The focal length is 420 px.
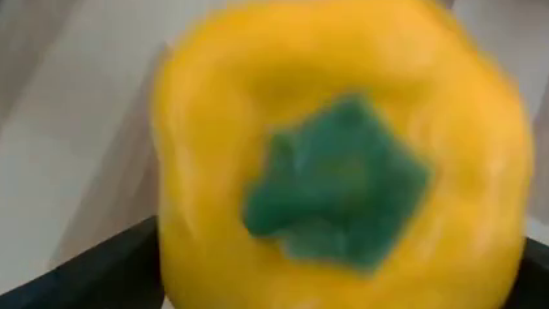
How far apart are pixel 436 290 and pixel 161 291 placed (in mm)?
60

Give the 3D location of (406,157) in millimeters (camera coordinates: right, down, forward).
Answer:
(20, 0, 64)

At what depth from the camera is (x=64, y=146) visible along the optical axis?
0.136 m

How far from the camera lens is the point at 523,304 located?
3.11 inches

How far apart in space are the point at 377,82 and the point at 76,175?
106 millimetres

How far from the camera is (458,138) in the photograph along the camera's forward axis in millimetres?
68

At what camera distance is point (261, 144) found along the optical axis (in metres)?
0.068

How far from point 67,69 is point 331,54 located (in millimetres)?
106

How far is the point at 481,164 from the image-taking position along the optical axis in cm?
6.7

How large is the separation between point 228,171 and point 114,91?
88 millimetres

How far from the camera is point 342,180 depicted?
6.3cm

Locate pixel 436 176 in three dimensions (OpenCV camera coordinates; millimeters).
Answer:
(26, 4, 67)

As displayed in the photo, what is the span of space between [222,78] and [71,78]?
9.3 centimetres

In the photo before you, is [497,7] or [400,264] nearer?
[400,264]

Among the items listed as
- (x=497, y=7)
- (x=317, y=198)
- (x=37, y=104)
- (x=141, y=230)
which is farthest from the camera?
(x=497, y=7)

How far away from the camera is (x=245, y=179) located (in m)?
0.068

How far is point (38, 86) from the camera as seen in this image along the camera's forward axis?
0.451 ft

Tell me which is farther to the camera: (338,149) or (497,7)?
(497,7)

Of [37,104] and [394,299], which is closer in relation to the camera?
[394,299]

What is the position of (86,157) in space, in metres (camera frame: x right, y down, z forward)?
(-0.061, 0.001, 0.136)

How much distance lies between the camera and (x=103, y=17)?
14.2 centimetres

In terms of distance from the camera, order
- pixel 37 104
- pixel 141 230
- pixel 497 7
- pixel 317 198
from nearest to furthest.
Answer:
pixel 317 198 < pixel 141 230 < pixel 37 104 < pixel 497 7

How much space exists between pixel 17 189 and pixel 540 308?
14.3 centimetres
